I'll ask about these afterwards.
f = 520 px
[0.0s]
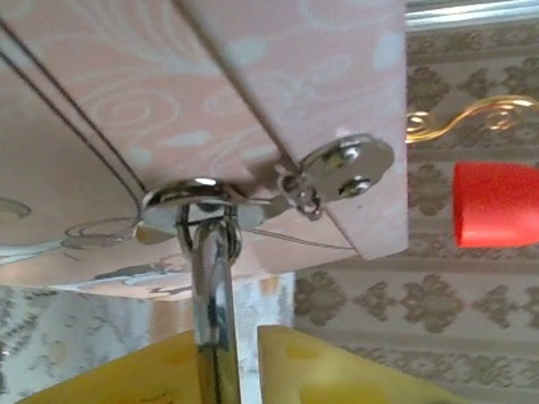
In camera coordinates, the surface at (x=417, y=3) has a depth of 71 centimetres.
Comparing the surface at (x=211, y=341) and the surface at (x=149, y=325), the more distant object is the surface at (x=149, y=325).
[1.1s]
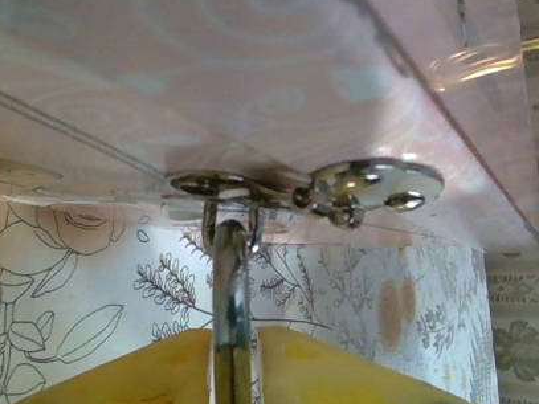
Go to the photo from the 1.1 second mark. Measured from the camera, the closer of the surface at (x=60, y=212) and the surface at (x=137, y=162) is the surface at (x=137, y=162).
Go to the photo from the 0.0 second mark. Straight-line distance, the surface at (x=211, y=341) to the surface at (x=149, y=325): 22 centimetres.
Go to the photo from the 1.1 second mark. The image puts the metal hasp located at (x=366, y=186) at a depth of 6 centimetres.
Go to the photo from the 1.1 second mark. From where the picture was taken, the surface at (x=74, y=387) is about 7 centimetres away.
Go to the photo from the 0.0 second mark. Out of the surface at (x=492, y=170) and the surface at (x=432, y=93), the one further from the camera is the surface at (x=432, y=93).
